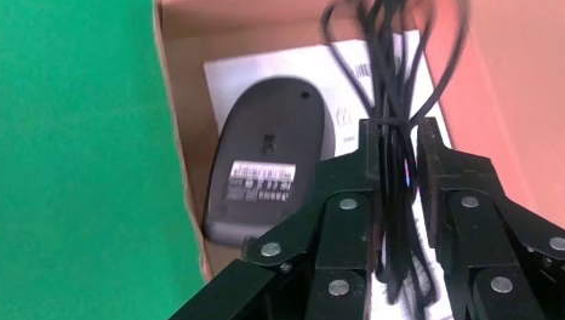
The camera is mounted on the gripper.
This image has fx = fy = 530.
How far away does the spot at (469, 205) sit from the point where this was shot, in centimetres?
About 10.7 centimetres from the camera.
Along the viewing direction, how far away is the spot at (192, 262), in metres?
Its depth is about 0.300 metres.
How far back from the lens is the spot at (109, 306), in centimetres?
Close to 28.7 centimetres.
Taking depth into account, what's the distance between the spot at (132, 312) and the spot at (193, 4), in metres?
Close to 0.165 metres.
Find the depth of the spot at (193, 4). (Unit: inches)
Around 11.7 inches.
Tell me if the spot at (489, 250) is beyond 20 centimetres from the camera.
No
